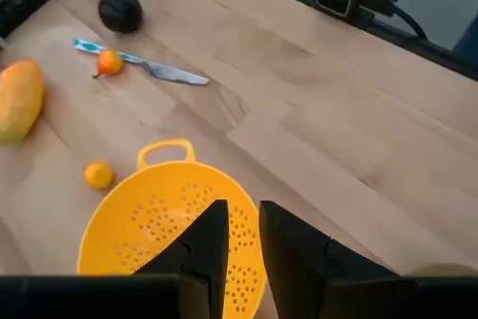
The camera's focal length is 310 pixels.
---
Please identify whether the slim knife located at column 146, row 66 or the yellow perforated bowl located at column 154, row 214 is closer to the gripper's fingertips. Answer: yellow perforated bowl
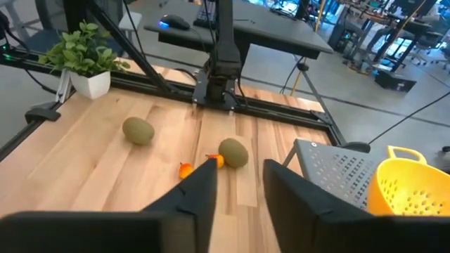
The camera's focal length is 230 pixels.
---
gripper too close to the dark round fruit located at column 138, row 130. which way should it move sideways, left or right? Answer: right
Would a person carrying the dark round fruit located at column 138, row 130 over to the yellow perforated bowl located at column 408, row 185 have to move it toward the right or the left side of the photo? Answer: right
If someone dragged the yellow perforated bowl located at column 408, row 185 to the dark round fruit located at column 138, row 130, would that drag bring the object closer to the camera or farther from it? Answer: farther
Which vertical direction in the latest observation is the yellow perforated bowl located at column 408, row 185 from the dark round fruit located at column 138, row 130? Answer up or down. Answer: down
